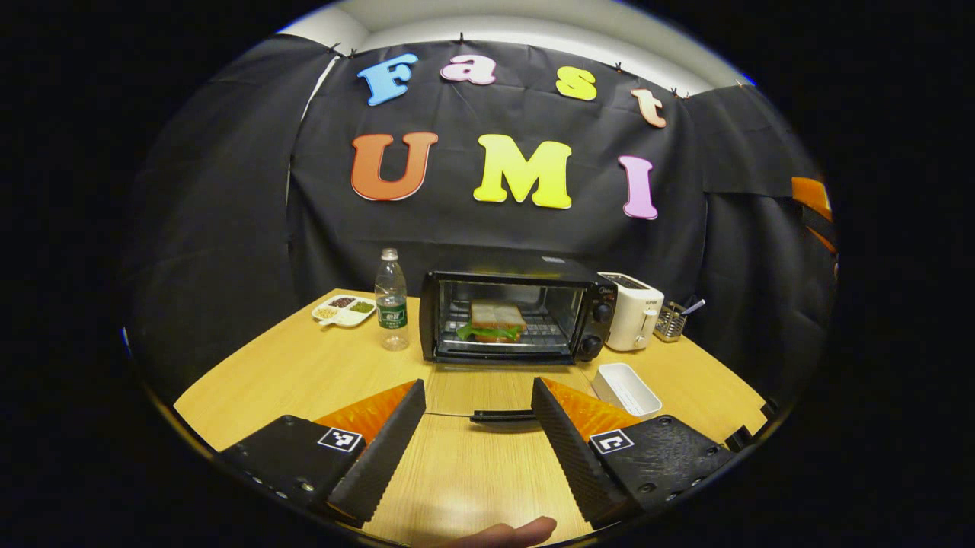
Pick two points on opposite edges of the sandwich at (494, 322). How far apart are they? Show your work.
True size: about 9.9 cm
Edge pixels: (470, 320), (526, 326)
Size in pixels = sqrt((526 - 470)^2 + (326 - 320)^2) = 56 px
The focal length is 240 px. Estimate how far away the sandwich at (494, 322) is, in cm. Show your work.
Distance from the camera = focal length * true size / size in pixels = 240 * 9.9 / 56 = 42.4 cm
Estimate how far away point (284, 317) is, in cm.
66.6
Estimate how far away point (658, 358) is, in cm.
41.4
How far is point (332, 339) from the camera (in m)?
0.426
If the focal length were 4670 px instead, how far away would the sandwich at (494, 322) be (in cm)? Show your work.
Distance from the camera = focal length * true size / size in pixels = 4670 * 9.9 / 56 = 825.6 cm
